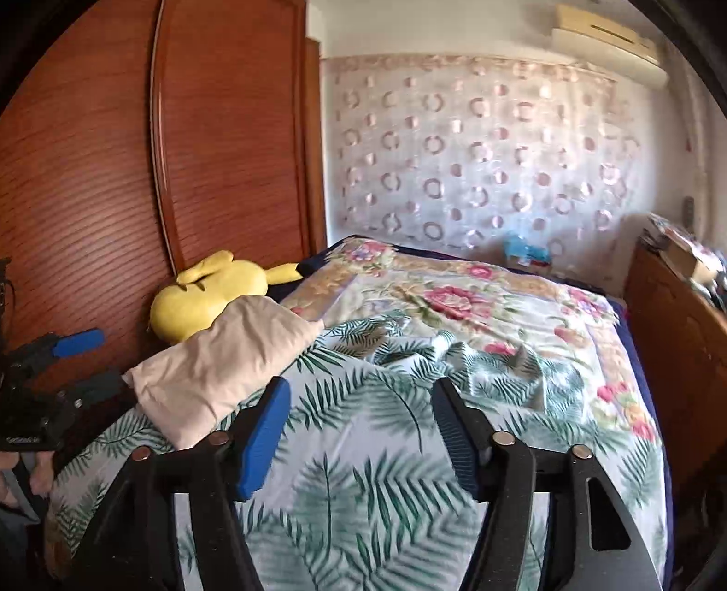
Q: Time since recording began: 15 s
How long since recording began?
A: 15 s
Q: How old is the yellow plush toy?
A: Can't tell from the photo.
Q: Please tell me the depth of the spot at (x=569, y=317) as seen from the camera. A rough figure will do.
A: Estimated at 96 centimetres.
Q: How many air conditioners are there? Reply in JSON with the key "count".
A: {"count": 1}
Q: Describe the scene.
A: A bedroom is seen from behind a dark gripper, with a bed covered in leaf-print and floral bedding. A beige pillow and a yellow plush toy lie on the left, beside tall reddish-brown wooden panels. A patterned curtain hangs at the back, with an air conditioner above it.
